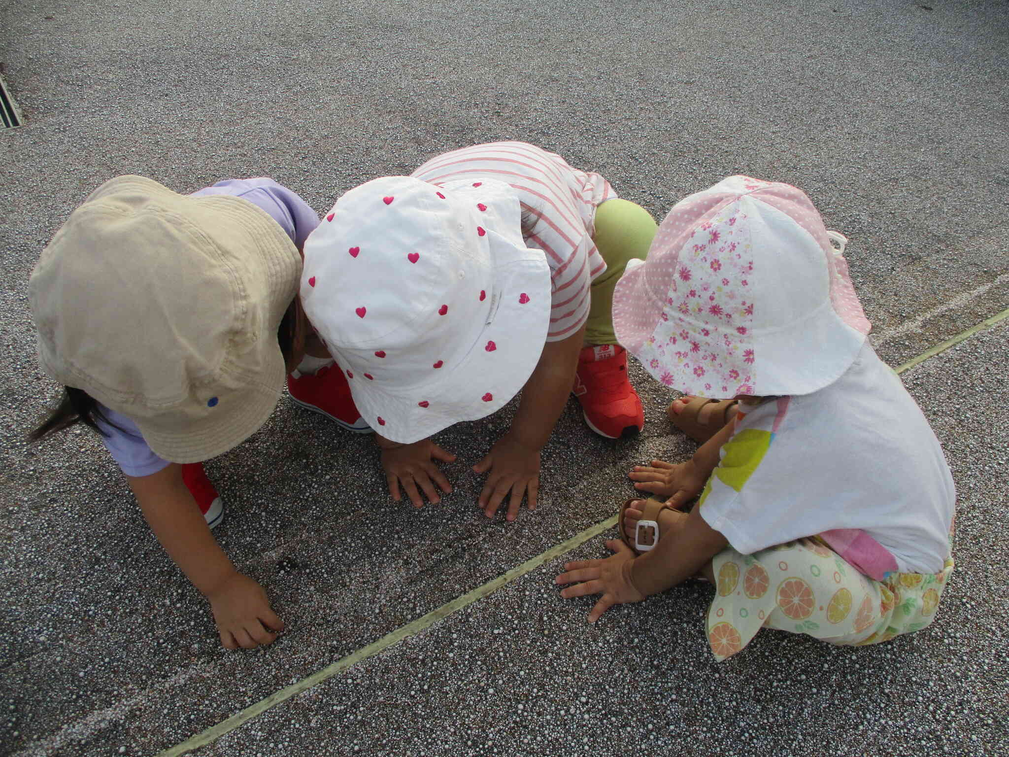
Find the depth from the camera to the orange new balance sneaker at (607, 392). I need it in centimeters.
93
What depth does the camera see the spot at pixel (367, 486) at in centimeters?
88
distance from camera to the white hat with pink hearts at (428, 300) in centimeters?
62
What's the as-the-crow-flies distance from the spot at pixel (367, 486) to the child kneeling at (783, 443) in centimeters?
44
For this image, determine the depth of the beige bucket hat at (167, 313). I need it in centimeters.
58
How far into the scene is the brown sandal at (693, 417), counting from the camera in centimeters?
92
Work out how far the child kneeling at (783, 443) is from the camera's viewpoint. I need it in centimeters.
68
